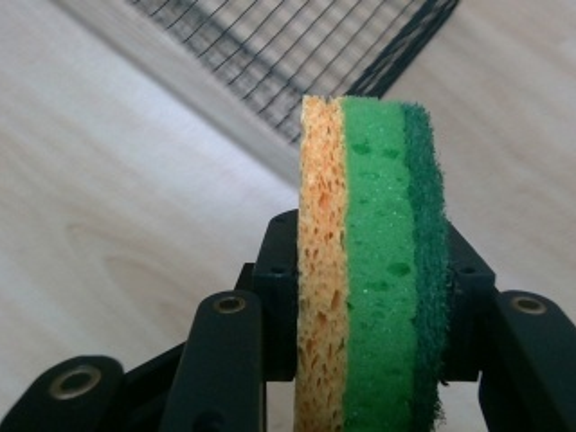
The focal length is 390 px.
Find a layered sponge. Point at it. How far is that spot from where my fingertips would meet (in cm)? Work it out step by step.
Where the fingertips would meet: pixel (354, 245), depth ≈ 11.2 cm
Layered sponge: pixel (373, 251), depth ≈ 7.1 cm
Ahead = object depth − fingertip depth = 7.1 − 11.2 = -4.1 cm
Right of the fingertips ≈ 0.0 cm
Down from the fingertips ≈ -0.2 cm
Total distance = √(ahead² + right² + down²) = √((-4.1)² + 0.0² + (-0.2)²) = 4.1 cm
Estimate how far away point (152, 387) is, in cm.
6.7
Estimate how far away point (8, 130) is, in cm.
22.0
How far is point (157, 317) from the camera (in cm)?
20.8
